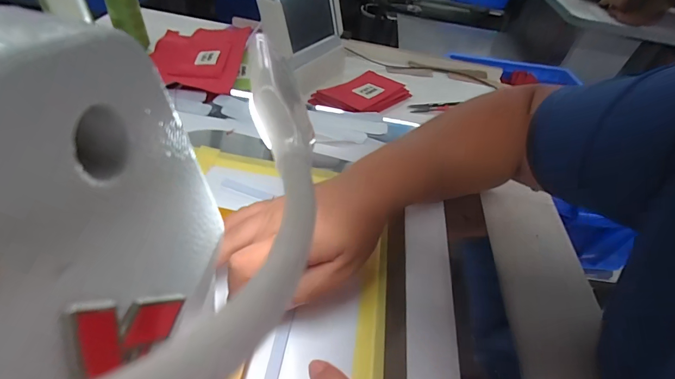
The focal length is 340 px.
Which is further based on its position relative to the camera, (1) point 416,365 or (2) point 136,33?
(2) point 136,33

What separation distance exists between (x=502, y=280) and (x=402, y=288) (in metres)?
0.159

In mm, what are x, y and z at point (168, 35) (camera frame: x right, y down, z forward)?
(-326, -299, 659)

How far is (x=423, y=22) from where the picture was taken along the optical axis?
2.067 m

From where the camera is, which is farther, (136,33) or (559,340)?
(136,33)

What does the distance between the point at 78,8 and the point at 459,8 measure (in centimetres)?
215.9

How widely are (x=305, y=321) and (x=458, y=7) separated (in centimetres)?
256.4

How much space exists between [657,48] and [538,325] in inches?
93.41

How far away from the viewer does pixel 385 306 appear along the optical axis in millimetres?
300

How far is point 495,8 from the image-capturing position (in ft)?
7.677

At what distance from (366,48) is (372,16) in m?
2.071

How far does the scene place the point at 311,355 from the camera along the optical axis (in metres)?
0.270

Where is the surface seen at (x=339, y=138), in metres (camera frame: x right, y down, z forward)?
(0.003, -0.068, 0.457)

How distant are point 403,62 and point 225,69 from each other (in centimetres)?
35.4

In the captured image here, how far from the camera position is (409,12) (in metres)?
2.088

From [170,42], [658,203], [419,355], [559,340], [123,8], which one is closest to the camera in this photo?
[658,203]

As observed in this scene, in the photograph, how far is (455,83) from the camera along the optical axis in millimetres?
708

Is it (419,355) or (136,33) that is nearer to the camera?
(419,355)

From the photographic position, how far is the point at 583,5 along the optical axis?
6.075ft

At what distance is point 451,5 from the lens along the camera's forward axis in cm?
235.2

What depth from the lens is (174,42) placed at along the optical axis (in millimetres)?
652

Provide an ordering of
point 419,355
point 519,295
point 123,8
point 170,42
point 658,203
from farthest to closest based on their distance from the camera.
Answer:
point 170,42 → point 123,8 → point 519,295 → point 419,355 → point 658,203

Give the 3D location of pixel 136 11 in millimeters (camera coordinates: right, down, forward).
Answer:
(-329, -292, 557)
